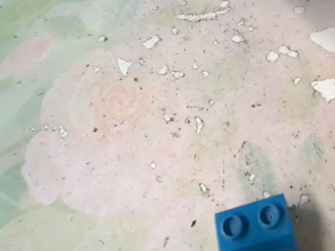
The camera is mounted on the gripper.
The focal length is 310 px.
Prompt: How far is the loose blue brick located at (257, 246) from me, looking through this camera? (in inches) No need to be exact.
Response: Approximately 5 inches

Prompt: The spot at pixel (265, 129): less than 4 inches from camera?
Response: No

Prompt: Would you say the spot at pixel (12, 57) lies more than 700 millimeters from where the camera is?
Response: No

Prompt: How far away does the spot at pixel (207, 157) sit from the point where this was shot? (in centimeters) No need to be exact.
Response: Approximately 19 centimeters

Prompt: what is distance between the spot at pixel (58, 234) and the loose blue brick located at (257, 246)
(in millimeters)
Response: Approximately 122 millimeters

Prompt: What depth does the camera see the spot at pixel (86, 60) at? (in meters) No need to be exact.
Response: Approximately 0.26 meters

